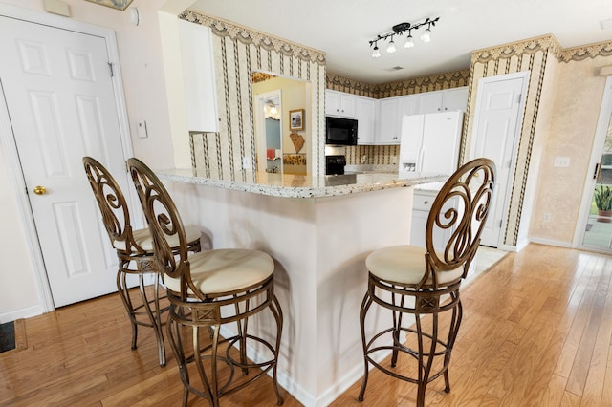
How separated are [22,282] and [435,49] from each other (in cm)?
467

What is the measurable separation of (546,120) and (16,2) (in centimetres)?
519

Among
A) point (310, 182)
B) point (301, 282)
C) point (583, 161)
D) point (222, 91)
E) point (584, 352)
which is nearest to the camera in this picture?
point (310, 182)

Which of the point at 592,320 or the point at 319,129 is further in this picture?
the point at 319,129

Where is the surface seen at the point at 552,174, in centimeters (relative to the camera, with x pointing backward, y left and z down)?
(-367, -329, -39)

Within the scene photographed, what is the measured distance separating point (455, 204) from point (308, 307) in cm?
192

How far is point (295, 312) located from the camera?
133cm

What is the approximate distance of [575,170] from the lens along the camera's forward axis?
3486 mm

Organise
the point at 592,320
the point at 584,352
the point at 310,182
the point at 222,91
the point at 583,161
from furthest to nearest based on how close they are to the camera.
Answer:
the point at 583,161, the point at 222,91, the point at 592,320, the point at 584,352, the point at 310,182

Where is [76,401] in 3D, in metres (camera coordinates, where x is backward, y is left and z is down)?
(-1.36, 1.14, 0.98)

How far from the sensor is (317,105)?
12.3ft

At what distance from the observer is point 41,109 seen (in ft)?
6.52

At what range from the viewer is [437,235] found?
277cm

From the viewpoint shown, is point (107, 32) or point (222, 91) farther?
point (222, 91)

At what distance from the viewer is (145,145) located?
2.22m

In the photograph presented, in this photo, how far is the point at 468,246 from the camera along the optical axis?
3.52 feet

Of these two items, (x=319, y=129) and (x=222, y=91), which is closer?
(x=222, y=91)

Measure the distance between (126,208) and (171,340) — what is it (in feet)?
2.22

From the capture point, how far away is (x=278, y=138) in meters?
5.02

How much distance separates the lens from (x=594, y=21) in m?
2.65

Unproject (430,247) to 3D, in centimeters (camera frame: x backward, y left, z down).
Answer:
(-96, -44, 16)

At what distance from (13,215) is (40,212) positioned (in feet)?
0.46

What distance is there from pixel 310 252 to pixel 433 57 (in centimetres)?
374
